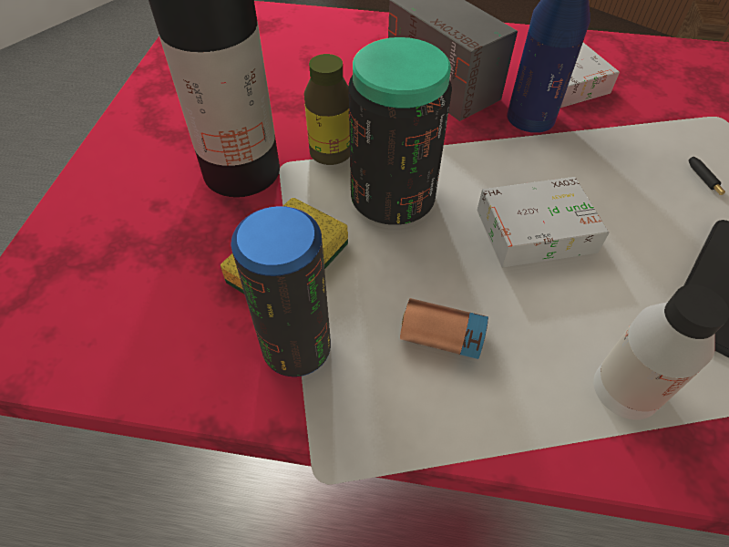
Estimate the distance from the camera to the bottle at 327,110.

about 50.0 cm

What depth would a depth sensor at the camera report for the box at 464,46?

about 53.5 cm

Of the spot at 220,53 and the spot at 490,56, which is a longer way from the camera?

the spot at 490,56

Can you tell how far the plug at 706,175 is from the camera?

about 53.3 cm

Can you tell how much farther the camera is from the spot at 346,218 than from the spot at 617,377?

about 13.5 cm

